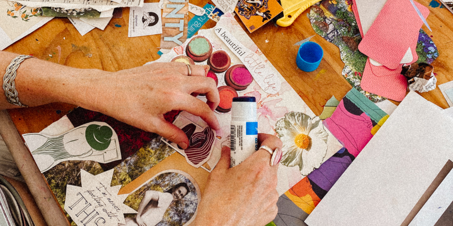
Prompt: Kindly provide the distance between the white poppy flower cutout near (302, 141) and the silver braided bracelet near (11, 80). I need it in metres. Number only.
Response: 0.373

Prompt: At what distance from the camera does the white poppy flower cutout near (302, 141) appear in metres? Number only.
Response: 0.384

Prompt: Say the depth of the glue stick near (243, 129). I need it in metres. Number only.
Response: 0.319

Prompt: Depth estimate for the silver braided bracelet near (11, 80), please. I need it in metres. Number only.
Response: 0.342

Prompt: Find the distance between the surface at (104, 85) and the camera. I need it in metres. Number only.
Response: 0.342

Prompt: Checking: how far is the surface at (297, 25) from my camera right now in metres? Number only.
Response: 0.418

Prompt: Say the depth of the surface at (403, 0). I need it in metres. Number only.
Response: 0.424

Prompt: How far off is the glue stick near (243, 129) from the surface at (403, 0) in metres? Number only.
Response: 0.326

